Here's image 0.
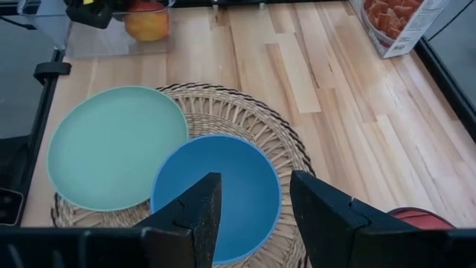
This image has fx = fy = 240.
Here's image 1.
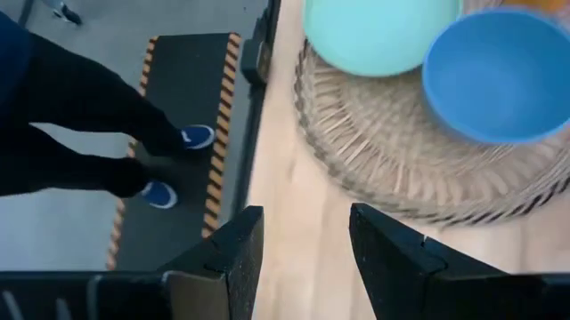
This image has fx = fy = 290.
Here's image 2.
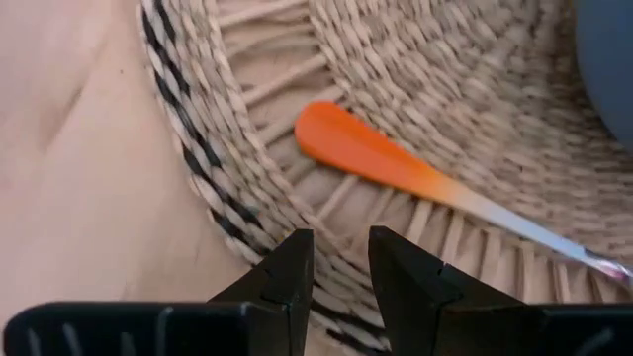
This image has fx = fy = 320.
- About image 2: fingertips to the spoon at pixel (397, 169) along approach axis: 0.5 inches.
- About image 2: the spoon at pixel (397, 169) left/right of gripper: Right.
